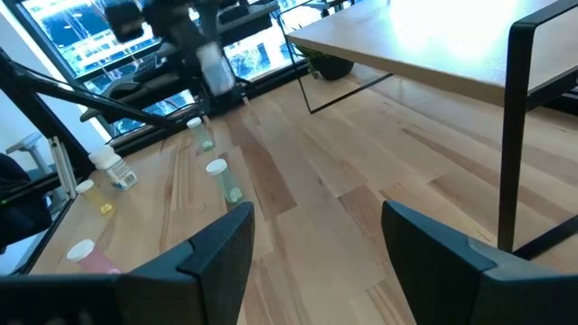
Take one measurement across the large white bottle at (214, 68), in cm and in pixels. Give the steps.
Physical size ≈ 6.2 cm
Opposite edges: (203, 74), (227, 62)
Size in the image = sqrt((227 - 203)^2 + (74 - 62)^2) = 27 px
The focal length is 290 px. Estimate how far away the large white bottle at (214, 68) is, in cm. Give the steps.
Distance from the camera = focal length * physical size / size in the image = 290 * 6.2 / 27 = 66.6 cm
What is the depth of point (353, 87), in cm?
59.3
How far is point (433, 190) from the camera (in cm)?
31.2
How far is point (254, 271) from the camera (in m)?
0.301
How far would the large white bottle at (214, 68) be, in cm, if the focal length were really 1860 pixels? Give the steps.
Distance from the camera = focal length * physical size / size in the image = 1860 * 6.2 / 27 = 427.1 cm
